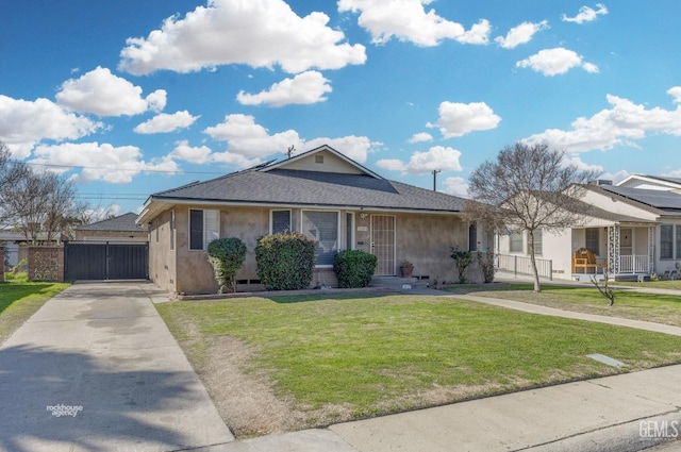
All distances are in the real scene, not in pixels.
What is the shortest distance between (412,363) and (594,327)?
474cm

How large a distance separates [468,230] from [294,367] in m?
14.0

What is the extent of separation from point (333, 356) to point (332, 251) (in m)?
9.91

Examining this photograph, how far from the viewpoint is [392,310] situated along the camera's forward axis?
36.7 feet

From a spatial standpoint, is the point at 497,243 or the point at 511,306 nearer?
the point at 511,306

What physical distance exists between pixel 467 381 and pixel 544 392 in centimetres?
84

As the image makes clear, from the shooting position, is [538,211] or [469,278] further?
[469,278]

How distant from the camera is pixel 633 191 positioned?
2762cm

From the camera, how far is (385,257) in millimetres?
17812

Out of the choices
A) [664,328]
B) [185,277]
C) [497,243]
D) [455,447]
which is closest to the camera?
[455,447]

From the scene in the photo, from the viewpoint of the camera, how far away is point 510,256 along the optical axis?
2692cm

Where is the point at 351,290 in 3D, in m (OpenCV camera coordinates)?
(0.34, 1.97, 15.16)

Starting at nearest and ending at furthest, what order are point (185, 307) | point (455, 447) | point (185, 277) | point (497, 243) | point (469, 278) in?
point (455, 447), point (185, 307), point (185, 277), point (469, 278), point (497, 243)

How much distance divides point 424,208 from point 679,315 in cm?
822

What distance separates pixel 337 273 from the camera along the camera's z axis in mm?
16188

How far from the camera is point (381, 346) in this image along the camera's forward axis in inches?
293

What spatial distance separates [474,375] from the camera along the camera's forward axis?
236 inches

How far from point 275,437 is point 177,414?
3.82 feet

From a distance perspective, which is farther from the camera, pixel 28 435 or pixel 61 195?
pixel 61 195

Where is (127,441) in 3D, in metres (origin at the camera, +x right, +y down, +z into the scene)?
(-1.79, 1.82, 4.21)

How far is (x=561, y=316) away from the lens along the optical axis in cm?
1077

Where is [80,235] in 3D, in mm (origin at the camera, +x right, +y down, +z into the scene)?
(-18423, 678, 35438)

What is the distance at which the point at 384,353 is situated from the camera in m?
6.95
